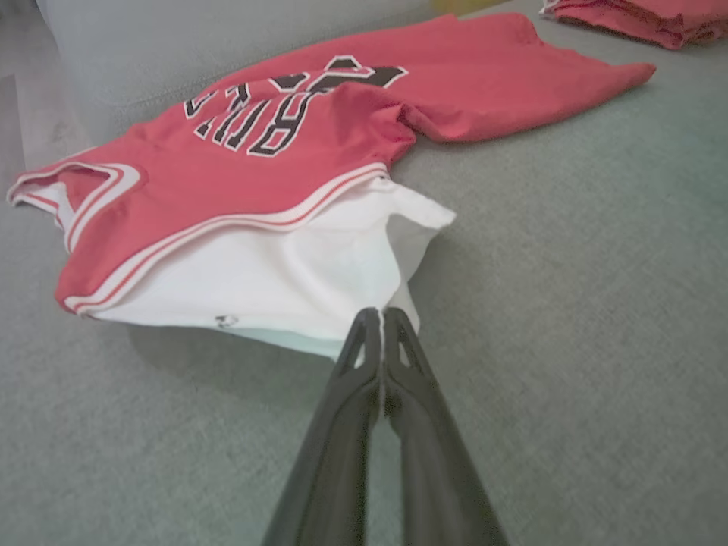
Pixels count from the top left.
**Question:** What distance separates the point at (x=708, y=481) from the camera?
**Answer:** 0.12 m, roughly.

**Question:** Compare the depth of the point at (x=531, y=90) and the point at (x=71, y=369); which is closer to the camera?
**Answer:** The point at (x=71, y=369), I think.

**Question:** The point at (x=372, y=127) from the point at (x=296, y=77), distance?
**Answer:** The distance is about 0.10 m.

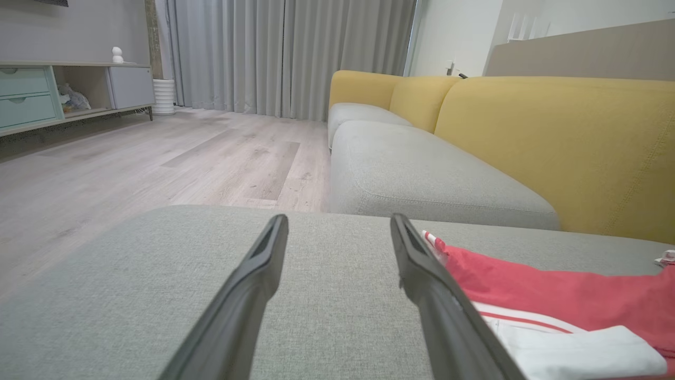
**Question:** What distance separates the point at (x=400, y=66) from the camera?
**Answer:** 3.28 m, roughly.

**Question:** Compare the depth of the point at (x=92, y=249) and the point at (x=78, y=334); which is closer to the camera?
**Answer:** The point at (x=78, y=334), I think.

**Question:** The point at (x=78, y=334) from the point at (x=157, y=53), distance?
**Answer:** The distance is about 3.24 m.

